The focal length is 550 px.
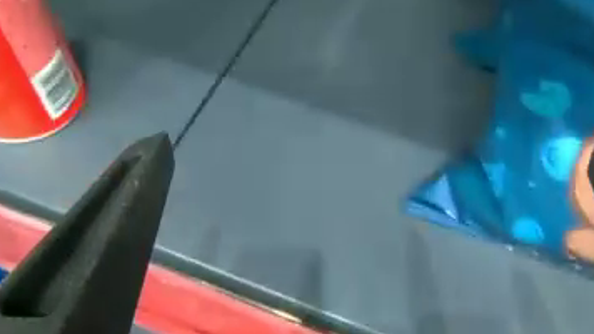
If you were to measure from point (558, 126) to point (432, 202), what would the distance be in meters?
0.084

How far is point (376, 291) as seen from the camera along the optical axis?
273mm

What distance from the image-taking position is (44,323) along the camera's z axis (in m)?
0.076

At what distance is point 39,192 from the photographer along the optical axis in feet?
1.006

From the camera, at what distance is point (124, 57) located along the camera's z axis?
1.207 feet

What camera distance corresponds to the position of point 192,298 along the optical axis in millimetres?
281

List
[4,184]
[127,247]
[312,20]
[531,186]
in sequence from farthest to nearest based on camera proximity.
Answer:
[312,20]
[4,184]
[531,186]
[127,247]

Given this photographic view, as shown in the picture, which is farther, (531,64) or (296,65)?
(296,65)

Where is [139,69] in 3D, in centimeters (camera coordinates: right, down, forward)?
(-10.1, -6.3, 36.2)

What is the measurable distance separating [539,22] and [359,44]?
0.154m

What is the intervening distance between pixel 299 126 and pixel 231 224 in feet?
0.256

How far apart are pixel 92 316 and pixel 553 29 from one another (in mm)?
226

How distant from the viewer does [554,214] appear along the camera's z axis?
24.2 centimetres

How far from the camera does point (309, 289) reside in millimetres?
274

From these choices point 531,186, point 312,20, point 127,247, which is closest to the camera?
point 127,247

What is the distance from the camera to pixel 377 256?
0.285 m

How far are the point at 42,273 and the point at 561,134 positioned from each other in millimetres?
214

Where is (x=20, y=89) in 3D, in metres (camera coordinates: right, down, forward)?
(-0.144, -0.041, 0.300)

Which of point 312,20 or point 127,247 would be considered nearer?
point 127,247

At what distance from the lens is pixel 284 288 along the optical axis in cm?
27.4

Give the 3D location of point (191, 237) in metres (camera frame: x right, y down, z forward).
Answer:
(-0.055, 0.037, 0.291)
